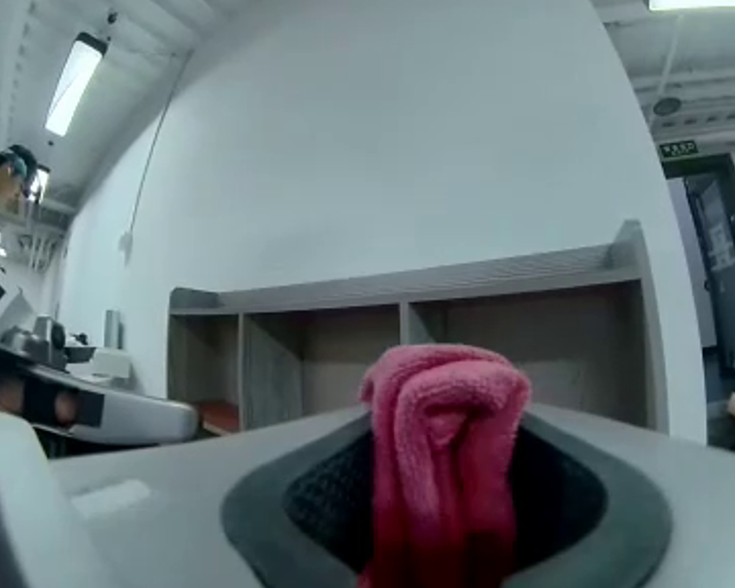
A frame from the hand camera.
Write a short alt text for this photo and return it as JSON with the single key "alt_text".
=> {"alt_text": "A folded fuzzy cloth stands upright in front of a dark container on a pale surface, with a wooden shelf unit and a plain wall behind."}
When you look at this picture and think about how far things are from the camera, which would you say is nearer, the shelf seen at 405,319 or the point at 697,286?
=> shelf seen at 405,319
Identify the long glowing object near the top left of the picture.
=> It is a ceiling light fixture.
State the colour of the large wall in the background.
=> White
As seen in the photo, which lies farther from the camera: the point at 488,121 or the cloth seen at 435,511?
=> point at 488,121
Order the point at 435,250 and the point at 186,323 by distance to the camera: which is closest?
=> point at 435,250
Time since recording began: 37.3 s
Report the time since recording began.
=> 37.3 s
